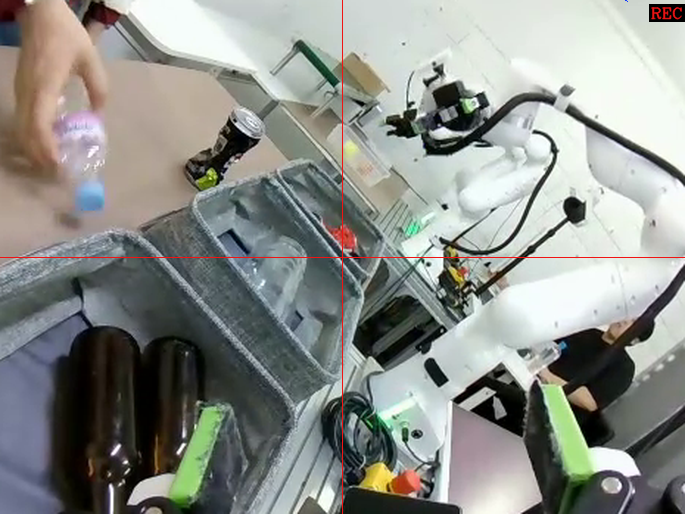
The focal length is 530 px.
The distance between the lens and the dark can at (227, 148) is 0.72 meters.
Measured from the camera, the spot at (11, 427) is 0.29 meters away.
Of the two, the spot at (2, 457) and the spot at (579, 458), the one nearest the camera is the spot at (579, 458).
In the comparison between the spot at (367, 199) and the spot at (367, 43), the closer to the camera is the spot at (367, 199).
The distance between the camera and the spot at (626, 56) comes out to 2.33 meters.
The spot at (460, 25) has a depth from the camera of 2.50 meters.
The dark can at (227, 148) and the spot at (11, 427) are 0.51 meters apart.
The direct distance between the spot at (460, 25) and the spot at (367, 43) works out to 0.49 meters.
